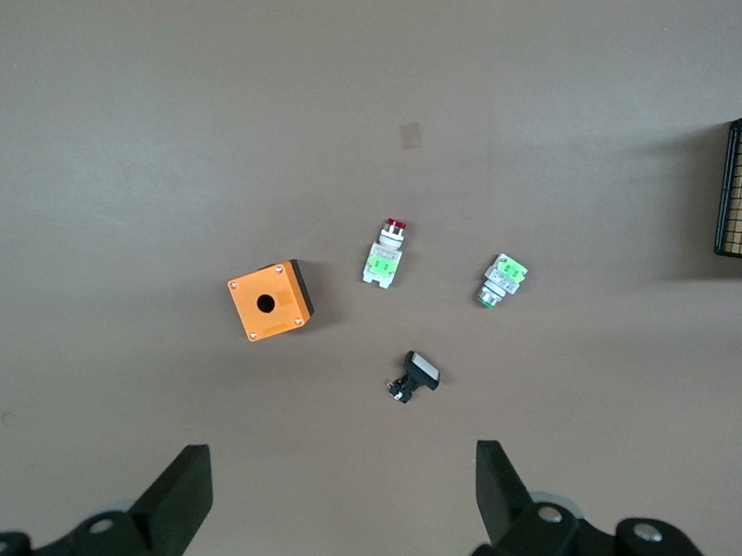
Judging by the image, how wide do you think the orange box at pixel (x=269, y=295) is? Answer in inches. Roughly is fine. The orange box at pixel (x=269, y=295): about 3 in.
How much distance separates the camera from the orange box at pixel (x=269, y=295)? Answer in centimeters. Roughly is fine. That's 52 cm.
